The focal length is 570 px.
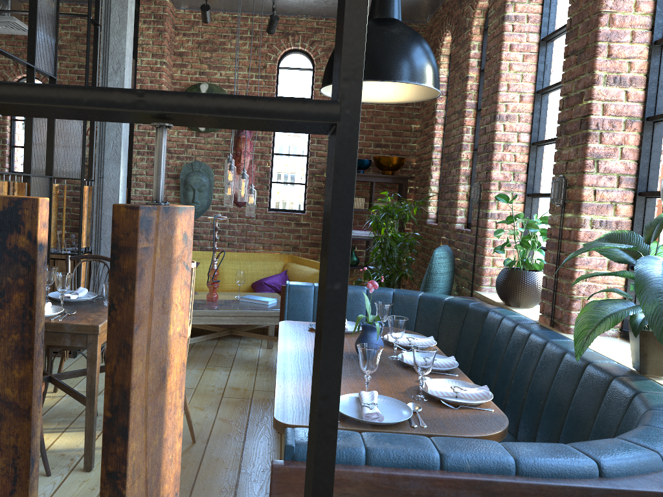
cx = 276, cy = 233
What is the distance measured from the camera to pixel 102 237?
15.6ft

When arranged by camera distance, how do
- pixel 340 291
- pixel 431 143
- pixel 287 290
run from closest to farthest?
pixel 340 291, pixel 287 290, pixel 431 143

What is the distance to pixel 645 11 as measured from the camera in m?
2.59

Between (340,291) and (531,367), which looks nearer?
(340,291)

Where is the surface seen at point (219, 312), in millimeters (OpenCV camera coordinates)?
(-434, 594, 4317)

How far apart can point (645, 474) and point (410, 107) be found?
17.0 feet

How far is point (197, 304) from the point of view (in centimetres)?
444

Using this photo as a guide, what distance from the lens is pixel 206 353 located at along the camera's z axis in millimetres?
4923

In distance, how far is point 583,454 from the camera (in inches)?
52.8

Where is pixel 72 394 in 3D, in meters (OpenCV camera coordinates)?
(-1.04, 0.81, 2.89)

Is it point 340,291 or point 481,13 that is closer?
point 340,291

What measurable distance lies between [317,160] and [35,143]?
289 cm

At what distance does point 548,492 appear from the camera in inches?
49.6

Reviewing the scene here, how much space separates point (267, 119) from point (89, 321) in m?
2.69

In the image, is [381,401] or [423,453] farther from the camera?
[381,401]

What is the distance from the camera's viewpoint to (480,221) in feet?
13.1

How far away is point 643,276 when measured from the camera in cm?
187

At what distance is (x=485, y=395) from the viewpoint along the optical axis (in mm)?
2141

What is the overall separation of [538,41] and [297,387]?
117 inches

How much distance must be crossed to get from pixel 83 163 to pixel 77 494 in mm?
2639

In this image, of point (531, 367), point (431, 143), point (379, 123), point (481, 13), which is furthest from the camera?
point (379, 123)

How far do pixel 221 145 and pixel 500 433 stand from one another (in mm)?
4806

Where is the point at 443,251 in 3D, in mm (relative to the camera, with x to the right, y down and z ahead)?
(1171, 124, 4011)
